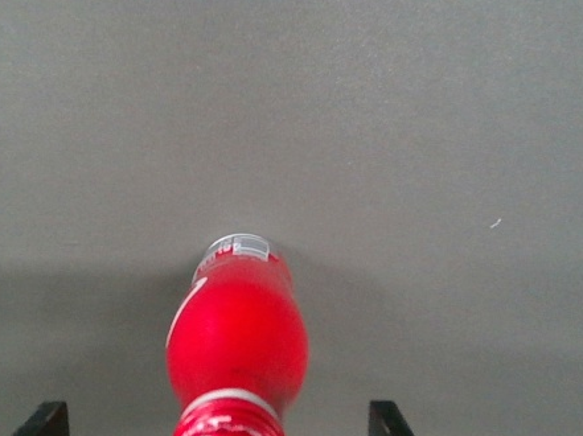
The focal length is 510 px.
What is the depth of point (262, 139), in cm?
27.3
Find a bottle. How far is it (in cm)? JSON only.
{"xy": [237, 353], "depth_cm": 14.7}
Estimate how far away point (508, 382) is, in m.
0.30
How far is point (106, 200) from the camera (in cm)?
27.8
